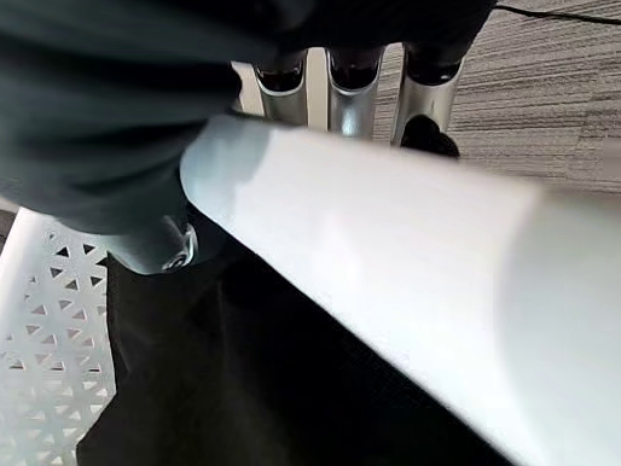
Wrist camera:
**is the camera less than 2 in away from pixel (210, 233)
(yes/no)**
no

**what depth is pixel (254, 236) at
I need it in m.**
~0.076 m

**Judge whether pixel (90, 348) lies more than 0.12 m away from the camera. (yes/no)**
yes

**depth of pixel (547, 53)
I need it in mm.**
~550 mm

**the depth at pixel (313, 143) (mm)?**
~64 mm

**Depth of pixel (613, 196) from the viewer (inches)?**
~17.7 in

